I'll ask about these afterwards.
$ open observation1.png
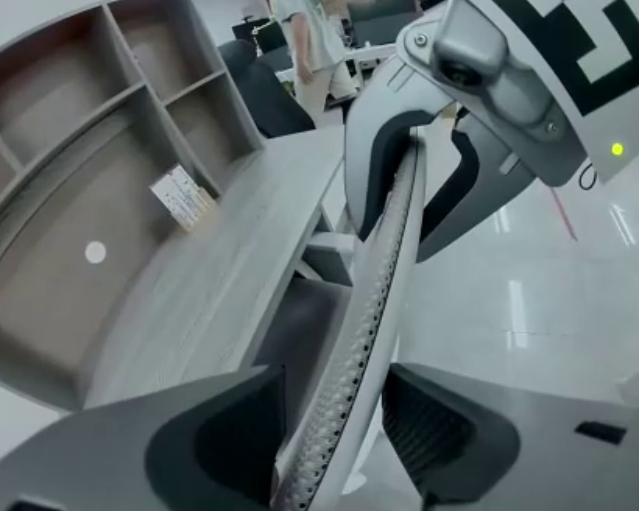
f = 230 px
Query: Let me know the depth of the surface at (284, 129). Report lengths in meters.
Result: 1.020 meters.
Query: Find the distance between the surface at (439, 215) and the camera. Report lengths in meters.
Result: 0.121 meters.
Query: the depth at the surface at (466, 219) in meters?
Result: 0.113 meters.
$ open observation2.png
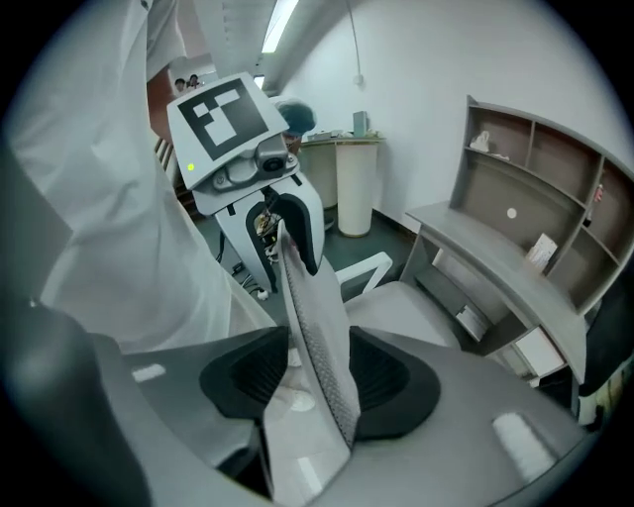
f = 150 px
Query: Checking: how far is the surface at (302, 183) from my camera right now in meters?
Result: 0.142 meters.
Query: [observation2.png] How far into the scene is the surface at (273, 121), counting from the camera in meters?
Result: 0.093 meters.
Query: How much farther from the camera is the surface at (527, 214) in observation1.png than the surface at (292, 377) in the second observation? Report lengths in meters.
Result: 0.276 meters.
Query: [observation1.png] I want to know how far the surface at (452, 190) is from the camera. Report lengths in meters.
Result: 0.115 meters.
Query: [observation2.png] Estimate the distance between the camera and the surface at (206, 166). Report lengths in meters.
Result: 0.082 meters.
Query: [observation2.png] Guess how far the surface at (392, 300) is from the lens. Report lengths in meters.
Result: 0.604 meters.
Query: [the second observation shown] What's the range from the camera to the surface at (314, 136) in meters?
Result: 1.166 meters.
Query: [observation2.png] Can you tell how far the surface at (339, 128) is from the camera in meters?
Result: 1.421 meters.
